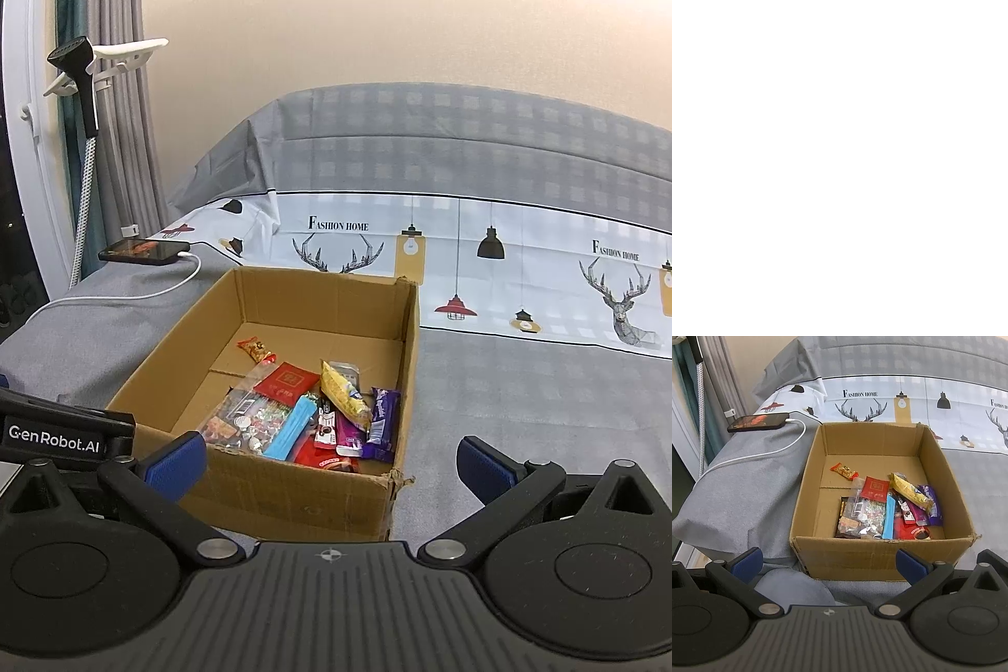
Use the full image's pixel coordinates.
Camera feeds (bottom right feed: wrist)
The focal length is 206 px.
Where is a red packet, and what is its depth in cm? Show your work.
Position in the image: (875, 488)
Opposite edges: (863, 486), (887, 492)
Size in pixels = √((887 - 863)² + (492 - 486)²) = 25 px
True size ≈ 5.3 cm
Depth = focal length · true size / size in pixels = 206 · 5.3 / 25 = 43.7 cm
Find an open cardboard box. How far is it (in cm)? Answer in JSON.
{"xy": [864, 558], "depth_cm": 28.9}
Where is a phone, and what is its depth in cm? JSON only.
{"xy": [759, 422], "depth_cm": 46.2}
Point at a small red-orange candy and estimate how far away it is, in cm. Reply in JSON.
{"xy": [844, 471], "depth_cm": 49.2}
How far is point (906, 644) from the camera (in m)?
0.04
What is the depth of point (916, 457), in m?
0.53
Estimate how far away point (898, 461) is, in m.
0.52
